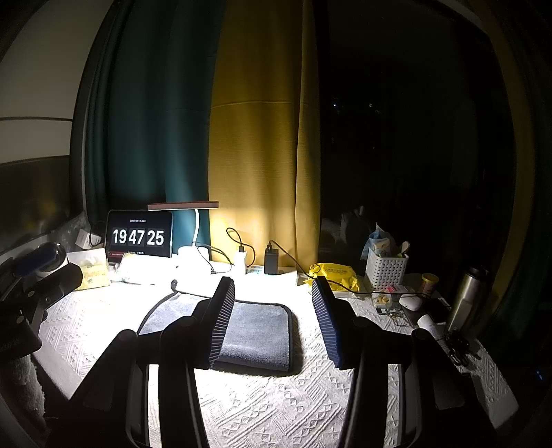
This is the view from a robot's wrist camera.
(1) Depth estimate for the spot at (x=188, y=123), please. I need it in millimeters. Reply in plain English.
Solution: 542 mm or so.
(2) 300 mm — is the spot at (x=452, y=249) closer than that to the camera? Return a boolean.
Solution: False
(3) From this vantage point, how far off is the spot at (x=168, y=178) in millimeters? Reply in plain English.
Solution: It's roughly 599 mm from the lens.
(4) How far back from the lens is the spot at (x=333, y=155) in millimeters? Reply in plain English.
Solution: Somewhere near 559 mm.
